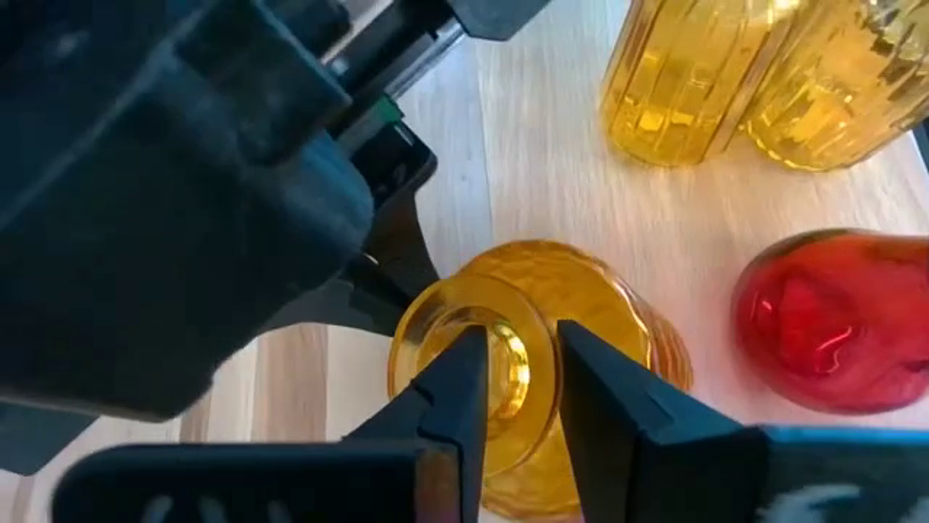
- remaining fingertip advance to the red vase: 4.7 centimeters
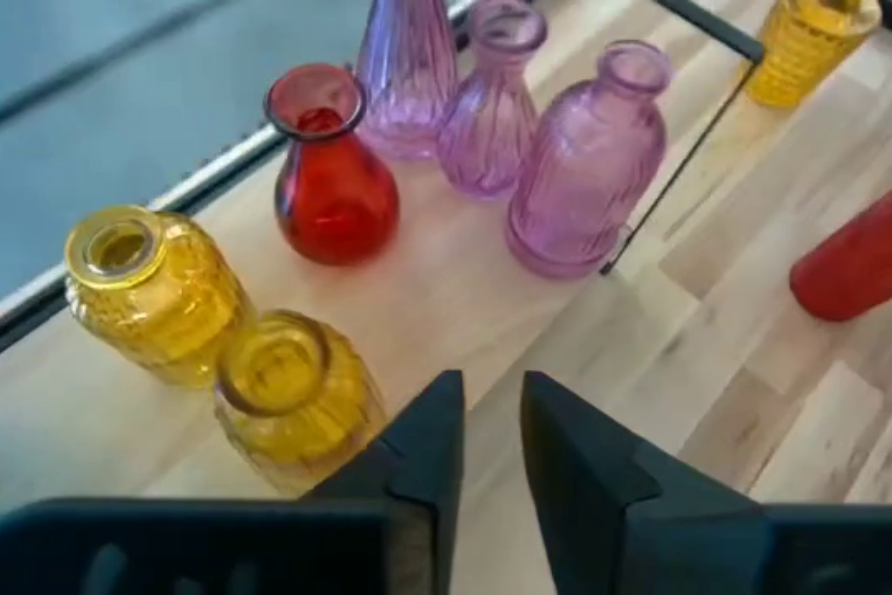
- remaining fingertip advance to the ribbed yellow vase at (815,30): 33.7 centimeters
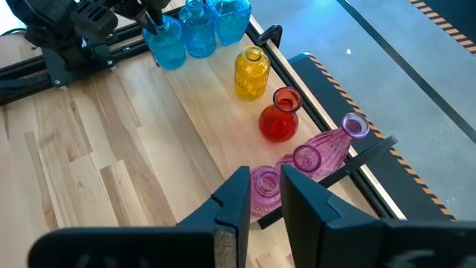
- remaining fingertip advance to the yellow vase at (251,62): 31.2 centimeters
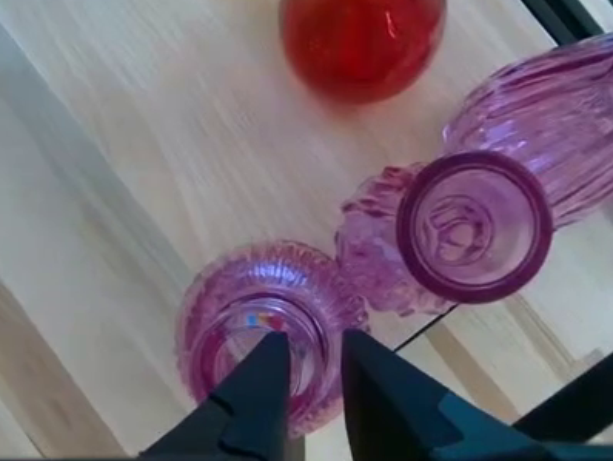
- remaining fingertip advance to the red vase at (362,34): 10.6 centimeters
